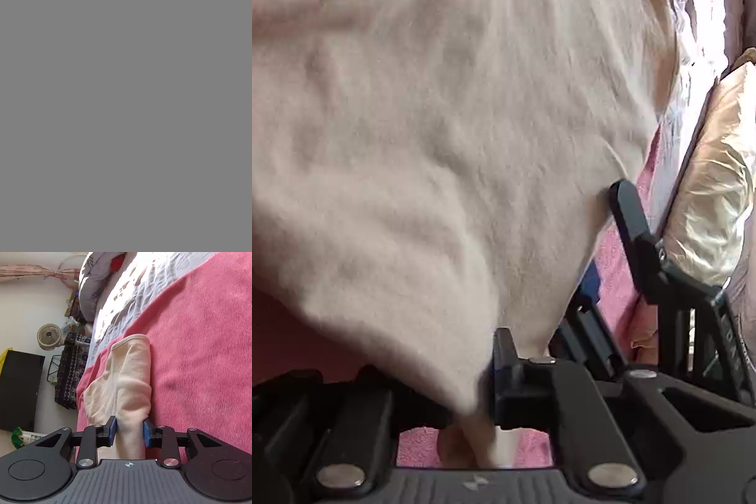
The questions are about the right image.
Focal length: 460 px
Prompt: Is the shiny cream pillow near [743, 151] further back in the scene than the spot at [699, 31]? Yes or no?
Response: Yes.

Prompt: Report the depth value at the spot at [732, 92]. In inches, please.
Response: Approx. 23.1 inches.

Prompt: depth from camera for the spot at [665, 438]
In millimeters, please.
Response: Approx. 73 millimeters.

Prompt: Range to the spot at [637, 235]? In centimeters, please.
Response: Approx. 23.6 centimeters.

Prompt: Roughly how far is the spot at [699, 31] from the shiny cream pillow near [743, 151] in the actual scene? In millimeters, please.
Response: Approx. 211 millimeters.

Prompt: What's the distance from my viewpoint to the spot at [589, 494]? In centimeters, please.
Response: Approx. 6.0 centimeters.

